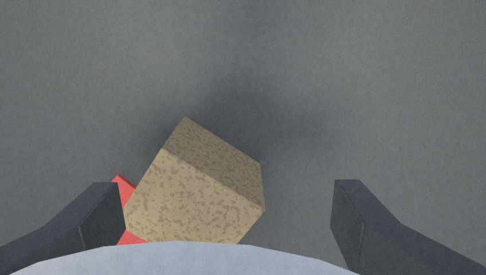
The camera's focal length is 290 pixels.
The off-center distance of point [212, 143] from the gripper centerline is 13 millimetres left.
The remaining forward travel before the fingers are even with the box seen at [196, 191] is 32 millimetres.
Comparing distances from the fingertips to point [322, 239] and to point [482, 106], the shorter one belongs to point [322, 239].
From the viewpoint of this photo, point [212, 143] is 180 millimetres away.
To reach the box seen at [196, 191], the hand has to go left.
